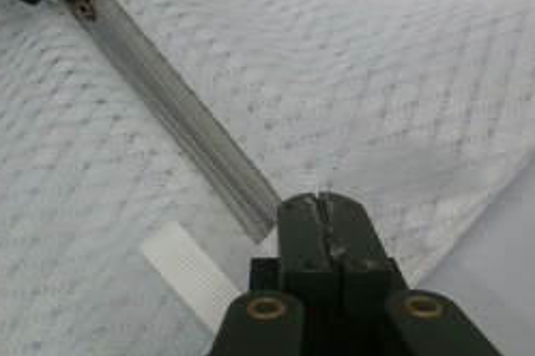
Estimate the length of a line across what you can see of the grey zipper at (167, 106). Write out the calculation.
Physical size ≈ 1.3 cm
Edges: (155, 117), (190, 88)
Size in the image = sqrt((190 - 155)^2 + (117 - 88)^2) = 45 px
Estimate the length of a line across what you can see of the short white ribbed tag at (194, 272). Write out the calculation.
Physical size ≈ 1.0 cm
Edges: (174, 291), (211, 258)
Size in the image = sqrt((211 - 174)^2 + (291 - 258)^2) = 50 px
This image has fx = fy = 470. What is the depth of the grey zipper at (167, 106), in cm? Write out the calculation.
Depth = focal length * physical size / size in the image = 470 * 1.3 / 45 = 13.6 cm
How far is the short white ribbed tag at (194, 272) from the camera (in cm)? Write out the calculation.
Depth = focal length * physical size / size in the image = 470 * 1.0 / 50 = 9.4 cm
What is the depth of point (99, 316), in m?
0.100
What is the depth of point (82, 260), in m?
0.104
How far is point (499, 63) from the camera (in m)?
0.125
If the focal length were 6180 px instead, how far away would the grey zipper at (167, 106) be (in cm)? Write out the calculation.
Depth = focal length * physical size / size in the image = 6180 * 1.3 / 45 = 178.5 cm
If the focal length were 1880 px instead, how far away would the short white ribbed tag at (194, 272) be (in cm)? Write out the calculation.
Depth = focal length * physical size / size in the image = 1880 * 1.0 / 50 = 37.6 cm
